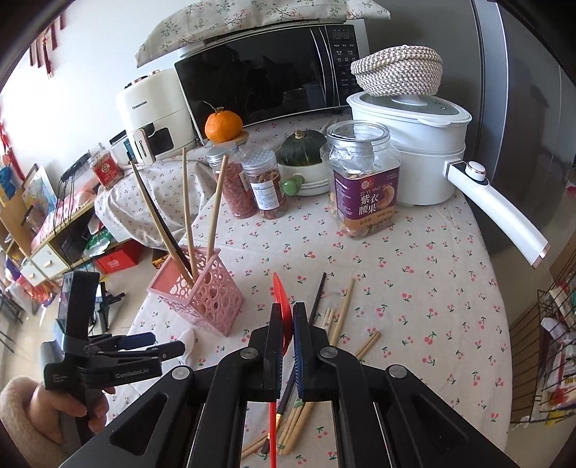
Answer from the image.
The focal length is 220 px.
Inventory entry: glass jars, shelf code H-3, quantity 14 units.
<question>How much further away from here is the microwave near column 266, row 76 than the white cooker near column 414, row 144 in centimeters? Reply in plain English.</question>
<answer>The microwave near column 266, row 76 is farther by 14.1 centimetres.</answer>
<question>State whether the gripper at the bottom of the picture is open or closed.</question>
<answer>The gripper is closed, or very nearly so, with its two black fingers close together.</answer>
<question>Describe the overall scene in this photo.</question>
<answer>A table covered with a pale, patterned cloth holds a microwave, a white pot with a long handle, several jars and a pink holder with sticks in it. More long, thin sticks lie on the cloth near a black robot gripper at the bottom. A hand holding a black device is visible at the lower left, and cluttered shelves stand in the background.</answer>
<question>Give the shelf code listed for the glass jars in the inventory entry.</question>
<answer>The shelf code listed for the glass jars is H-3.</answer>
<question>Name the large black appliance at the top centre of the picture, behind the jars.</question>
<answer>It is a microwave.</answer>
